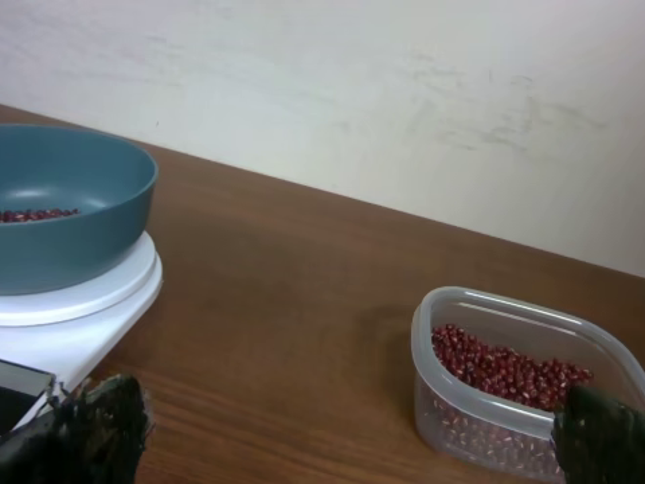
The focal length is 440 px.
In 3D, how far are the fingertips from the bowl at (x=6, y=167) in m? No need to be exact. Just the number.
0.39
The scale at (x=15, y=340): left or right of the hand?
left
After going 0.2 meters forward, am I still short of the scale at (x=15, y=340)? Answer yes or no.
no
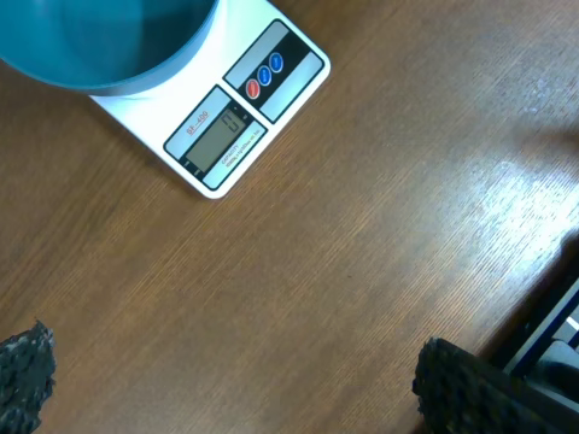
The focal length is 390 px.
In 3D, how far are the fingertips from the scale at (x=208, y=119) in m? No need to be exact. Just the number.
0.25
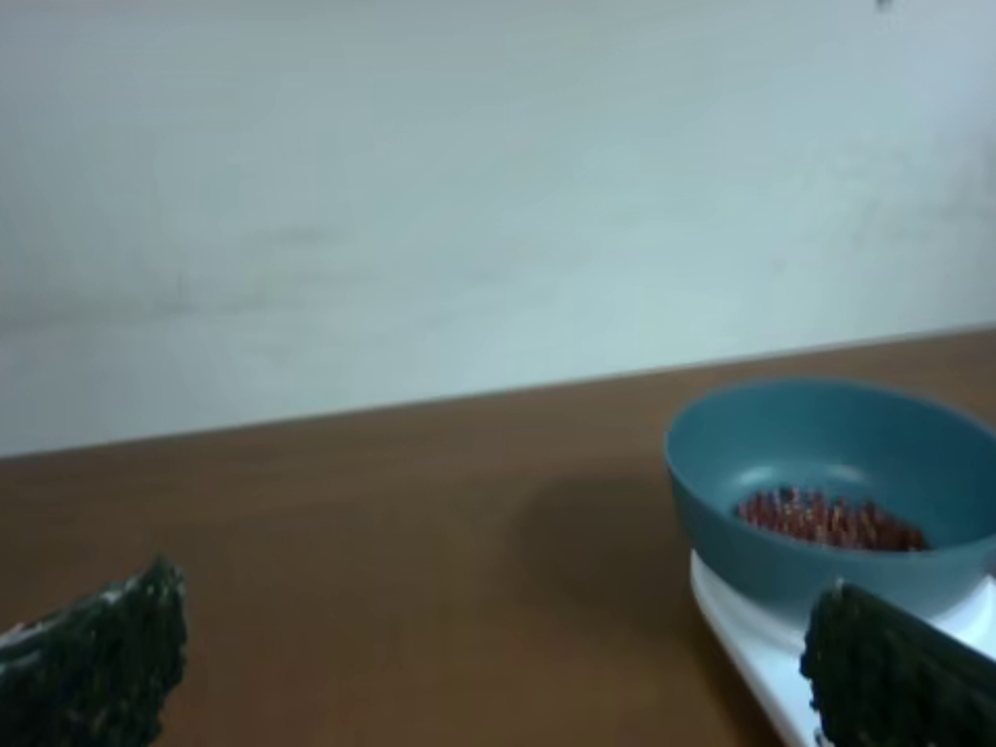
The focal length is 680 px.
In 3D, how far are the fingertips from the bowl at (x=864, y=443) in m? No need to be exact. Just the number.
0.37
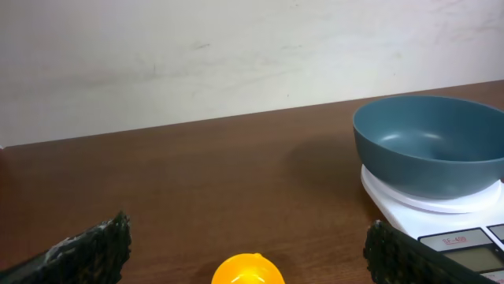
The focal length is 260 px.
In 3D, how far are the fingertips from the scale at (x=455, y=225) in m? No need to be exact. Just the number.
0.28
